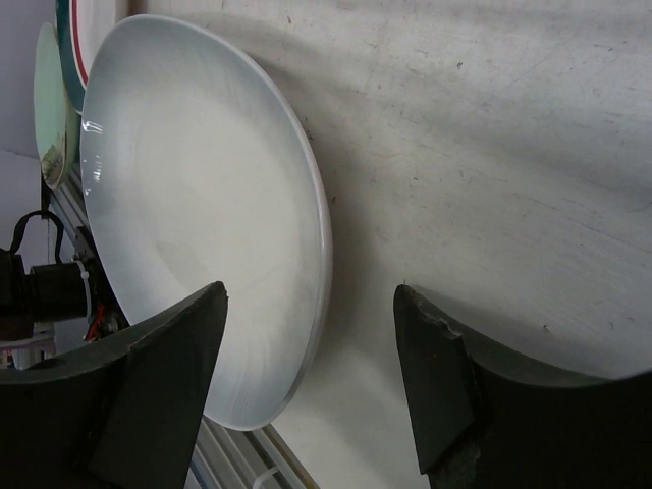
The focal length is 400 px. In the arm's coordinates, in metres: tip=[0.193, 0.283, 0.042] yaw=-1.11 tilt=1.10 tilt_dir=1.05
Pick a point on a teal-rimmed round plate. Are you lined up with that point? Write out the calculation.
Teal-rimmed round plate: pixel (93, 31)
Spot straight below the gripper: (359, 288)
Gap right in the image ≈ -0.334 m
Gap up in the image ≈ 0.215 m
Image right, in the arm's axes = (cos(yaw), sin(yaw)) = (cos(-1.11), sin(-1.11)) = (0.445, -0.896)
Image up, in the arm's axes = (-sin(yaw), cos(yaw)) = (0.896, 0.445)
Move = gap right × image right + gap up × image up = -0.334 × (0.445, -0.896) + 0.215 × (0.896, 0.445) = (0.044, 0.395) m
Target = tip + move = (0.193, 0.283) + (0.044, 0.395) = (0.237, 0.678) m
Distance to move = √(0.044² + 0.395²) = 0.397 m
Lined up (within 0.02 m)? 0.397 ≥ 0.02, so no
